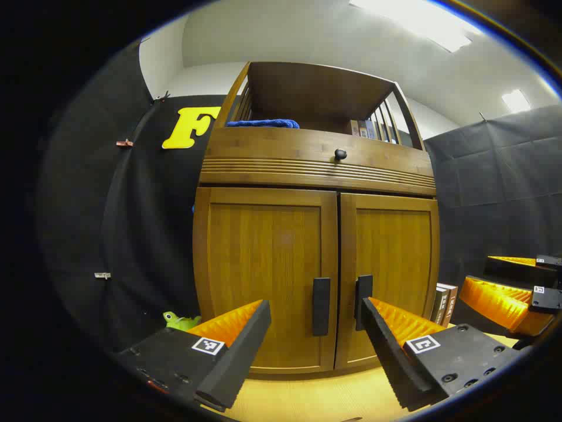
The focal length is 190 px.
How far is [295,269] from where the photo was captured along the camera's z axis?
34.0 cm

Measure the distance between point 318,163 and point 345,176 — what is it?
6.6 centimetres

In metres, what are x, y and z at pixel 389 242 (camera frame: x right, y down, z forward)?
(0.233, 0.080, 0.353)

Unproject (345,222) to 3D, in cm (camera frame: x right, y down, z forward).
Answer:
(12.6, 2.6, 35.4)

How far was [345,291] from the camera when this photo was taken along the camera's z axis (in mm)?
331

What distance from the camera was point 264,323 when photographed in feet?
0.424

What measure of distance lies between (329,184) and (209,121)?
2.689 feet

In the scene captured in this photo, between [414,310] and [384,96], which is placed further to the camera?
[384,96]

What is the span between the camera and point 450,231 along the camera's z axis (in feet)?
2.670

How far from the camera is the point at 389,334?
0.072 m

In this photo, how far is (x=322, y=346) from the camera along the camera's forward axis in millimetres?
310

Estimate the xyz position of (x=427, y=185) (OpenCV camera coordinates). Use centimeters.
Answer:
(36.8, -7.7, 36.5)

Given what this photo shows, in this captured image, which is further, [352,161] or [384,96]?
[384,96]

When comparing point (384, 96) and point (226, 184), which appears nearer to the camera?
point (226, 184)

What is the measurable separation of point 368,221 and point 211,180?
335mm

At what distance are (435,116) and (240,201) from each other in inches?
106.47

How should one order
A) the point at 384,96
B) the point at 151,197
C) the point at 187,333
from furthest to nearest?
the point at 151,197
the point at 384,96
the point at 187,333

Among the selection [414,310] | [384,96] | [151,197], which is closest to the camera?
[414,310]

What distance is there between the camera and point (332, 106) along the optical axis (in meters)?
0.712

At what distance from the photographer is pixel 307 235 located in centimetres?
34.9

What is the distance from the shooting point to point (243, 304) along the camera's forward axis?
324mm

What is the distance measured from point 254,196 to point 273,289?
8.13 inches

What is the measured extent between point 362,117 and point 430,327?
970 mm
